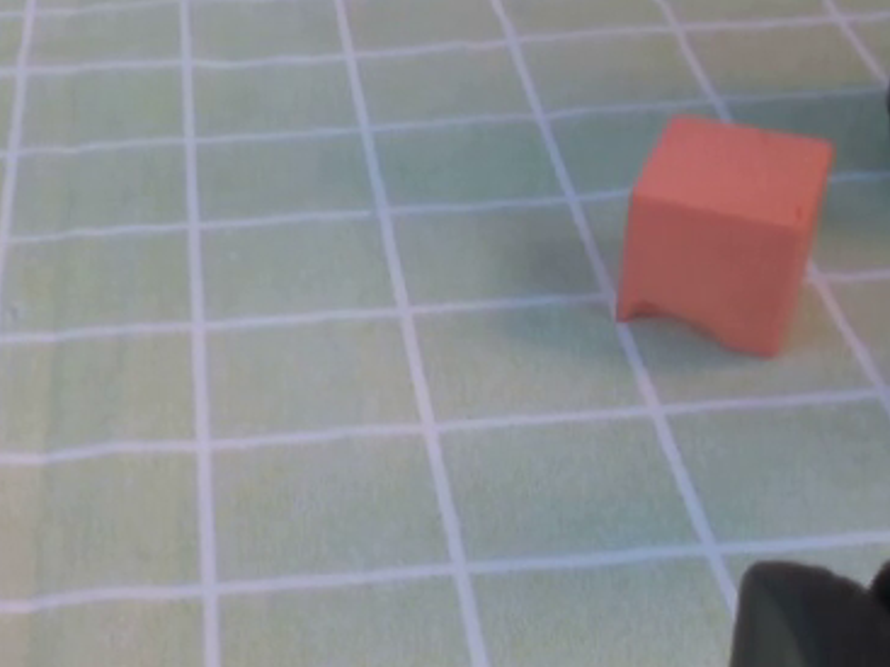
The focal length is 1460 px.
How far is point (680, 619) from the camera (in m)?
0.27
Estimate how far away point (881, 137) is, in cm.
38.1
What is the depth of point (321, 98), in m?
0.41
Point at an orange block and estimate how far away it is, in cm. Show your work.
Pixel: (723, 234)
Endpoints: (696, 327), (743, 126)
Span in pixels = sqrt((743 - 696)^2 + (327 - 126)^2) = 206 px
Real span ≈ 4.5 cm
Distance = focal length * real span / span in pixels = 1460 * 4.5 / 206 = 31.9 cm
